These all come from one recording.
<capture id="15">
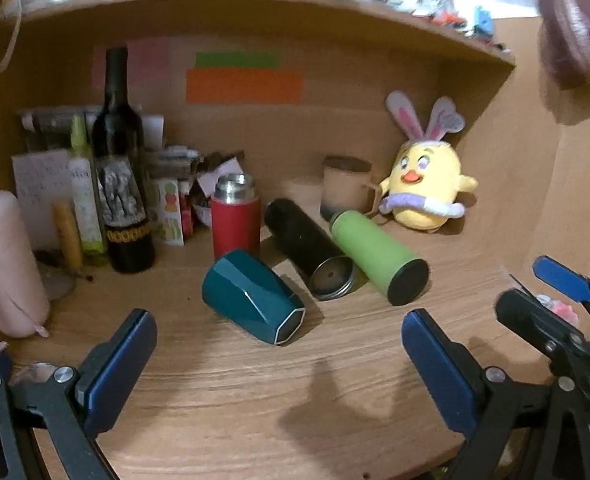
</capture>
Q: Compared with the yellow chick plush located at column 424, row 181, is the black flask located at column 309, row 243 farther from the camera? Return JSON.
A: {"estimate": false}
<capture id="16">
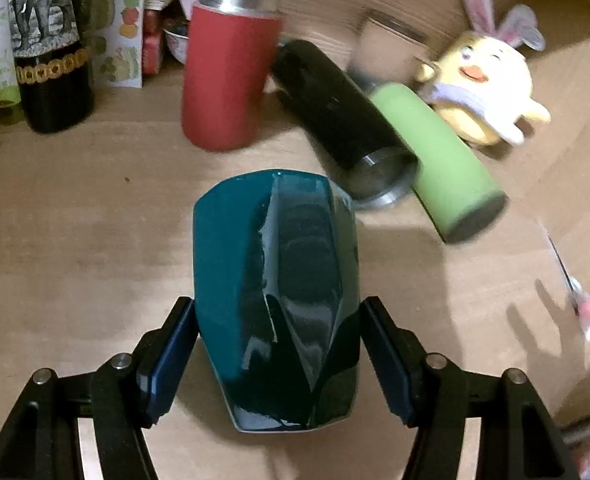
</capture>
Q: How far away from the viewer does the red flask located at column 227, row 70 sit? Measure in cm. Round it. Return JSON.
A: {"estimate_cm": 16}
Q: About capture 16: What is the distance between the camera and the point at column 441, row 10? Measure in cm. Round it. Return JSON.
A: {"estimate_cm": 31}
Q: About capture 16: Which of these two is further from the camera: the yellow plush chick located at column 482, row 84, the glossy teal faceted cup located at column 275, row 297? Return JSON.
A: {"estimate": "yellow plush chick"}
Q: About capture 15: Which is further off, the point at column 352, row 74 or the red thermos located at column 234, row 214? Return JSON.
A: {"estimate": "point at column 352, row 74"}
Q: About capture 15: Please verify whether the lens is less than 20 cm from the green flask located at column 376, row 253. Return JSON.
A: {"estimate": false}
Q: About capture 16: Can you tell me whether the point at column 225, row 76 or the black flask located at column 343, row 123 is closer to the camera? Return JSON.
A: {"estimate": "point at column 225, row 76"}
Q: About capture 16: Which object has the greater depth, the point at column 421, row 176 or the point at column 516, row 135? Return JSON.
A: {"estimate": "point at column 516, row 135"}
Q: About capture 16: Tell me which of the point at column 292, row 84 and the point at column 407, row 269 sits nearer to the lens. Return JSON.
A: {"estimate": "point at column 407, row 269"}
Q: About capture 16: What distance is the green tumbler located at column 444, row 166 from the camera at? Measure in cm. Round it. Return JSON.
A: {"estimate_cm": 21}
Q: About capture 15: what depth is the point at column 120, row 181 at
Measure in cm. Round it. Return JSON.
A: {"estimate_cm": 30}
